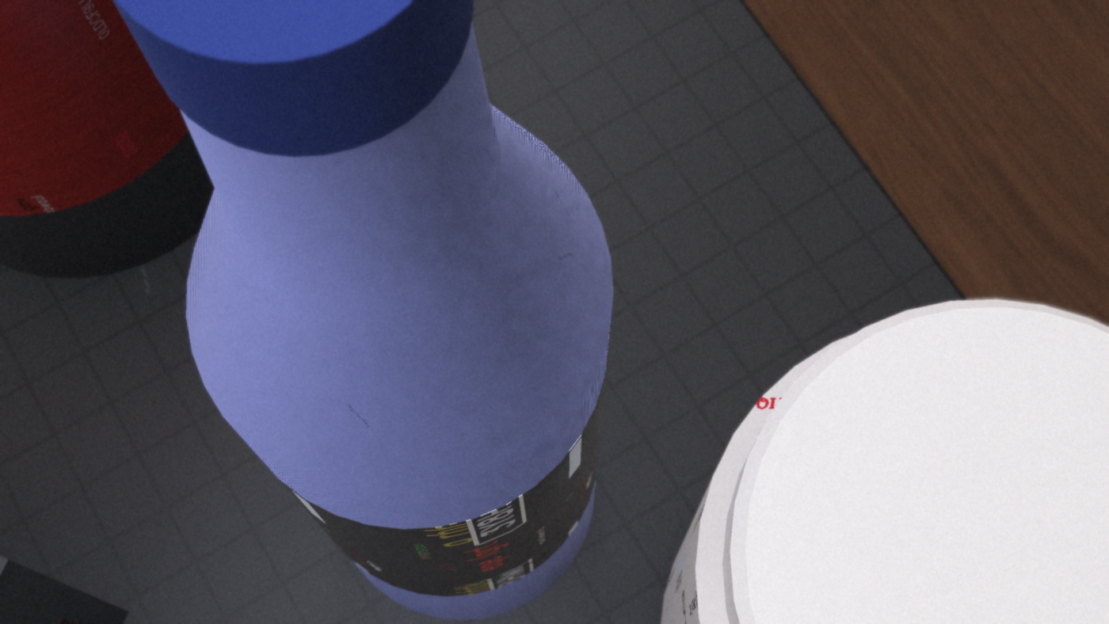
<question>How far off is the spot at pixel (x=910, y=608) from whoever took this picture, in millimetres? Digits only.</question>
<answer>209</answer>
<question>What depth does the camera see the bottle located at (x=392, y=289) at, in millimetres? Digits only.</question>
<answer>159</answer>
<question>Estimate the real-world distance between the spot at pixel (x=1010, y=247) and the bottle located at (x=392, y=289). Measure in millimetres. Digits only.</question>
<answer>1212</answer>
